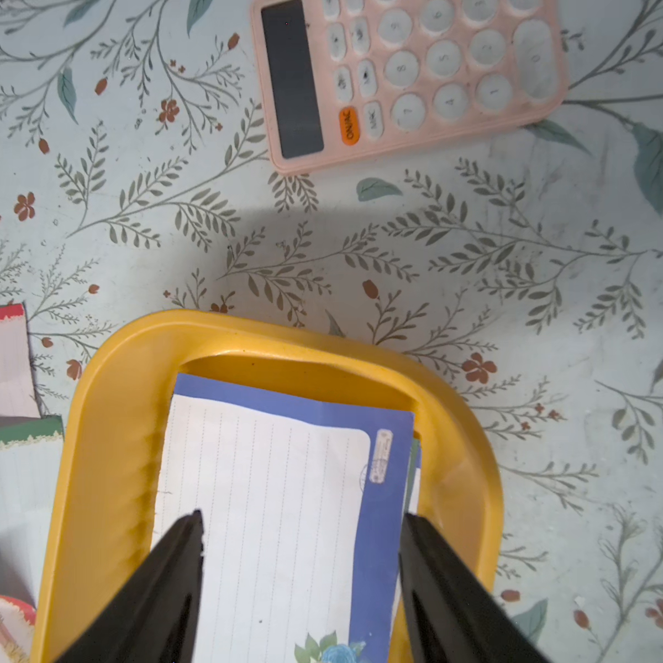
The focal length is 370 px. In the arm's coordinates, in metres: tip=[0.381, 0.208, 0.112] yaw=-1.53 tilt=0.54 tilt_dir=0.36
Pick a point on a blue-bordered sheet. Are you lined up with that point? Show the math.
Blue-bordered sheet: at (268, 458)
Where the gripper would land: (341, 447)
Error right in the image ≈ -0.036 m
Error up in the image ≈ -0.008 m
Image right, in the arm's axes = (cos(yaw), sin(yaw)) = (cos(-1.53), sin(-1.53)) = (0.041, -0.999)
Image up, in the arm's axes = (-sin(yaw), cos(yaw)) = (0.999, 0.041)
Move = error right * image right + error up * image up = -0.036 * (0.041, -0.999) + (-0.008) * (0.999, 0.041) = (-0.009, 0.036) m
Target = tip + move = (0.381, 0.208) + (-0.009, 0.036) = (0.372, 0.244) m
Length of the move = sqrt((-0.009)^2 + 0.036^2) = 0.037 m
Lined up (within 0.02 m)? 0.037 >= 0.02, so no
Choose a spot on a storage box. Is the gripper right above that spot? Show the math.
Storage box: at (113, 401)
Where the gripper would land: (341, 447)
Error right in the image ≈ -0.096 m
Error up in the image ≈ 0.022 m
Image right, in the arm's axes = (cos(yaw), sin(yaw)) = (cos(-1.53), sin(-1.53)) = (0.041, -0.999)
Image up, in the arm's axes = (-sin(yaw), cos(yaw)) = (0.999, 0.041)
Move = error right * image right + error up * image up = -0.096 * (0.041, -0.999) + 0.022 * (0.999, 0.041) = (0.018, 0.097) m
Target = tip + move = (0.381, 0.208) + (0.018, 0.097) = (0.399, 0.305) m
Length of the move = sqrt(0.018^2 + 0.097^2) = 0.099 m
Lined up (within 0.02 m)? 0.099 >= 0.02, so no
